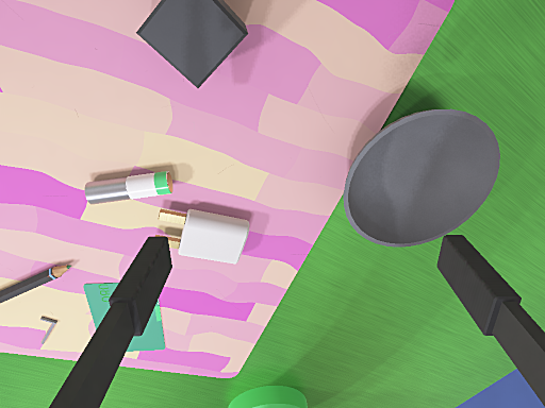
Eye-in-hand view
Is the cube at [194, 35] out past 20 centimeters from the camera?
Nope

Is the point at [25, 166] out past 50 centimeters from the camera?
Nope

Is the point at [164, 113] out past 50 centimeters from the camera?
Nope

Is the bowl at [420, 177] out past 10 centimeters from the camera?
Yep

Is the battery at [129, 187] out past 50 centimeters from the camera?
Nope

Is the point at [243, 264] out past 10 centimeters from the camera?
Yep

